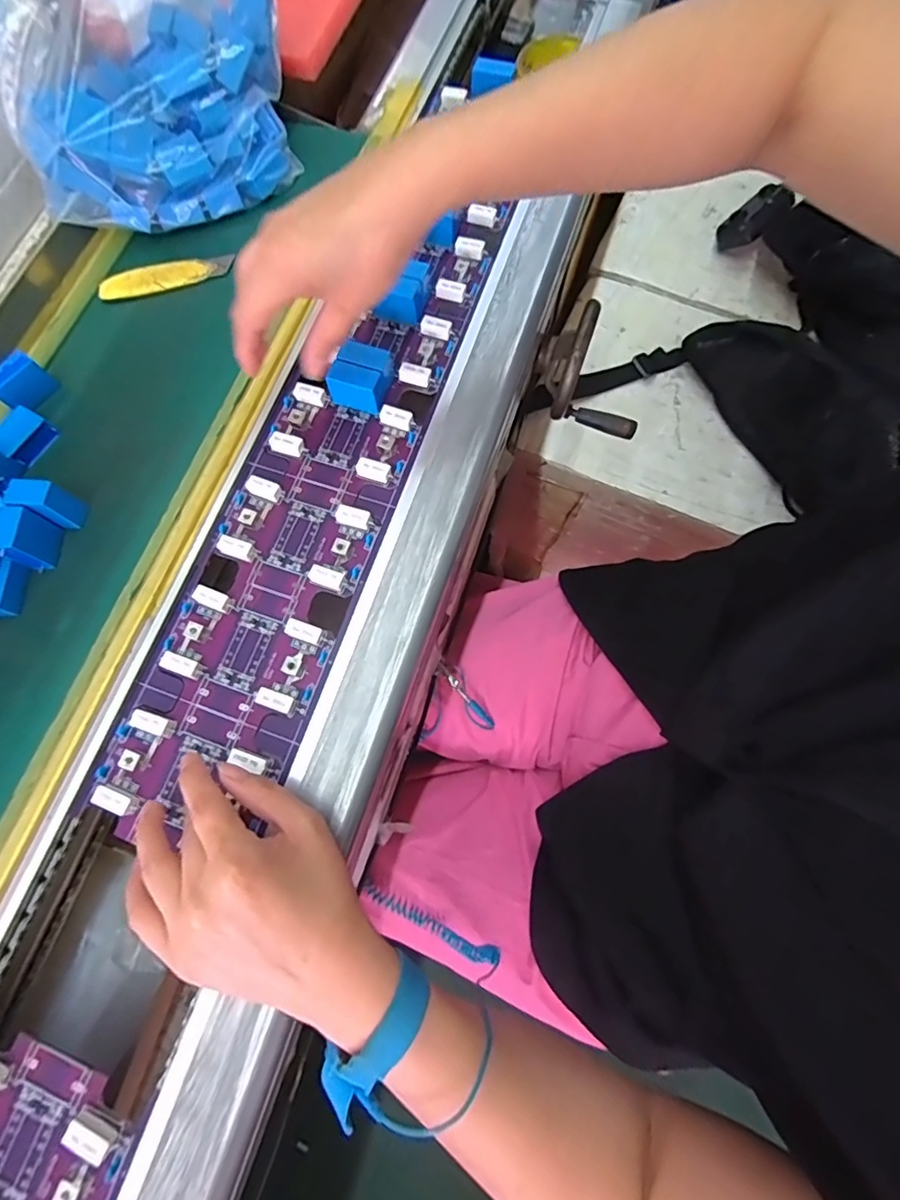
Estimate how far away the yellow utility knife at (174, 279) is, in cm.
42.4
